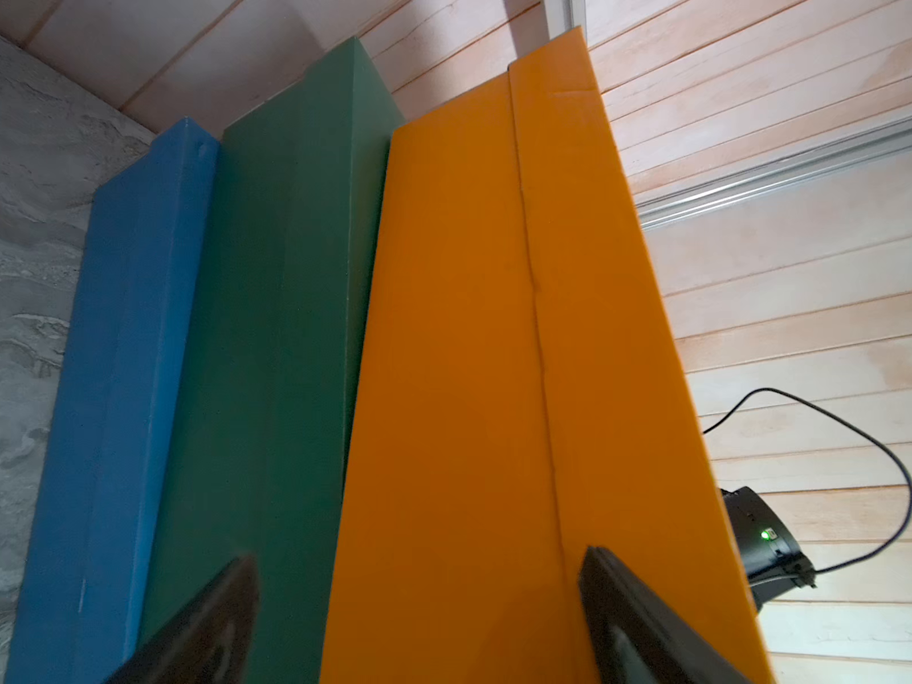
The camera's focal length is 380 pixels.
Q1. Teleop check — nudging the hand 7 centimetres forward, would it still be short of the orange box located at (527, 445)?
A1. No.

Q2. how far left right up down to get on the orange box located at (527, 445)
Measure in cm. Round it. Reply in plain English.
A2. Move 3 centimetres to the right and 1 centimetre up.

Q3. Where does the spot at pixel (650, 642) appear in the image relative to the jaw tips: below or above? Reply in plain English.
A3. The spot at pixel (650, 642) appears below the jaw tips in the image.

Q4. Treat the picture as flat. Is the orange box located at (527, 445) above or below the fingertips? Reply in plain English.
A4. The orange box located at (527, 445) appears above the fingertips in the picture.

